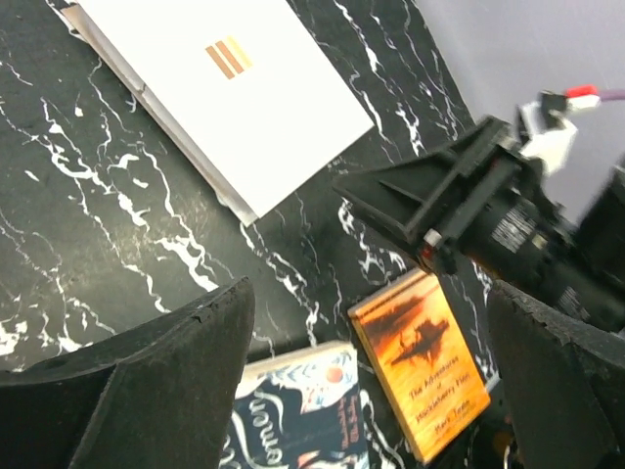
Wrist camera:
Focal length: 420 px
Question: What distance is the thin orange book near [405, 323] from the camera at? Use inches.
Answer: 17.2 inches

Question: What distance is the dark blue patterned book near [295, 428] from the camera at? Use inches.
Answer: 13.2 inches

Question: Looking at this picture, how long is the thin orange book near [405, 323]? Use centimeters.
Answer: 17.9 centimeters

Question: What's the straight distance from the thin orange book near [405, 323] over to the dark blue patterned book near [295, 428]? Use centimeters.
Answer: 15.2 centimeters

